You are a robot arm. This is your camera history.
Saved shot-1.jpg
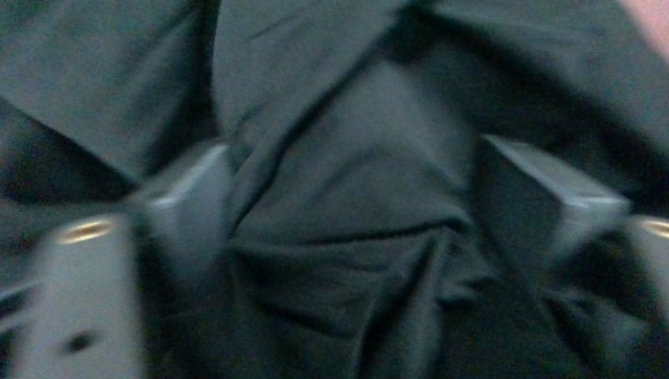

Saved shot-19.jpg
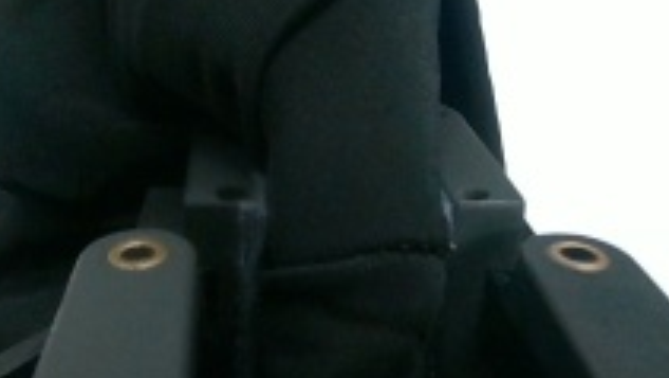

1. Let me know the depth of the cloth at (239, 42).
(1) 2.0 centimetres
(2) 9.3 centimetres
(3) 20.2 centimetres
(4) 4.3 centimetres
2
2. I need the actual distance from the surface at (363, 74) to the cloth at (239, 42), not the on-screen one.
1.7 centimetres.
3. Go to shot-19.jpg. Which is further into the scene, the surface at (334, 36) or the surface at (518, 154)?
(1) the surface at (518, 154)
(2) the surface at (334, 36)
1
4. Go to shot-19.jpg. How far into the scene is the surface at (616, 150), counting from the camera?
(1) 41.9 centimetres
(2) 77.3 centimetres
1
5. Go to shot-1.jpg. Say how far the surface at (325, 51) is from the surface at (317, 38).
0.5 centimetres.
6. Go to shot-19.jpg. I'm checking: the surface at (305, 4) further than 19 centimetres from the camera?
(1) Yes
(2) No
2
